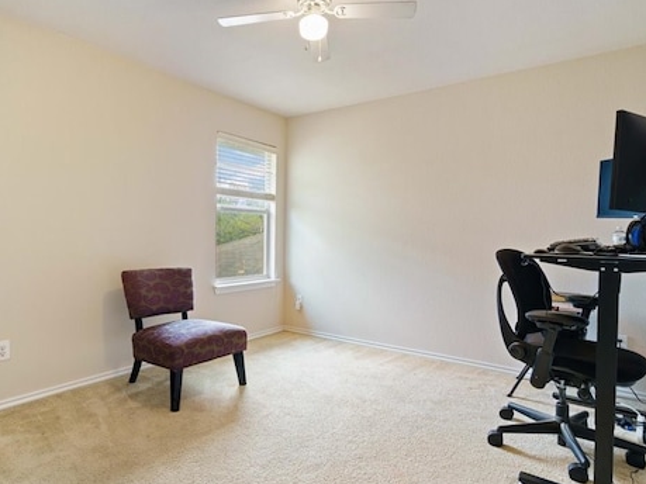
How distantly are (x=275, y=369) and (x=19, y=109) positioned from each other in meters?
2.53

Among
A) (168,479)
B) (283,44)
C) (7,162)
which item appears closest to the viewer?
(168,479)

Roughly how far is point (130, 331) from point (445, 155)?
2982mm

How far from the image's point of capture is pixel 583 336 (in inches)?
94.6

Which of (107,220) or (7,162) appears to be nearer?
(7,162)

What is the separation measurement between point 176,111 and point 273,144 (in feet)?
4.16

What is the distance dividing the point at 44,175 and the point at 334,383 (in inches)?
95.9

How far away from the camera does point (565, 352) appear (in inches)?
83.1

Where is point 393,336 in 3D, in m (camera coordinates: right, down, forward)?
(0.64, 0.88, 4.11)

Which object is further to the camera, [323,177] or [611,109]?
[323,177]

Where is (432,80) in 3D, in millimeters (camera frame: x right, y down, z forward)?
(905, -1350, 3705)

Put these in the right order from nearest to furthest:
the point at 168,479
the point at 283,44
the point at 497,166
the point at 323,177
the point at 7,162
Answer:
1. the point at 168,479
2. the point at 7,162
3. the point at 283,44
4. the point at 497,166
5. the point at 323,177

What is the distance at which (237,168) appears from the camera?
168 inches

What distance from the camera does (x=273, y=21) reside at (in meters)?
2.66

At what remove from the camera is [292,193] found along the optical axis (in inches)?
188

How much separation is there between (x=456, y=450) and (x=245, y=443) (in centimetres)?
106

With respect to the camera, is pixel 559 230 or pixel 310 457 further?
pixel 559 230

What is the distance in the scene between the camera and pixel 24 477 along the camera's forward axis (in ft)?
5.95

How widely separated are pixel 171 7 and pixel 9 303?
2.04m

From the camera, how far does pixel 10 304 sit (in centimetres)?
255

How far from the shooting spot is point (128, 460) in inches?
78.3

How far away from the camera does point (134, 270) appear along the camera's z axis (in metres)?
3.09

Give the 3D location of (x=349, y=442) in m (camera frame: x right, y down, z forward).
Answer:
(0.13, 1.04, 2.27)
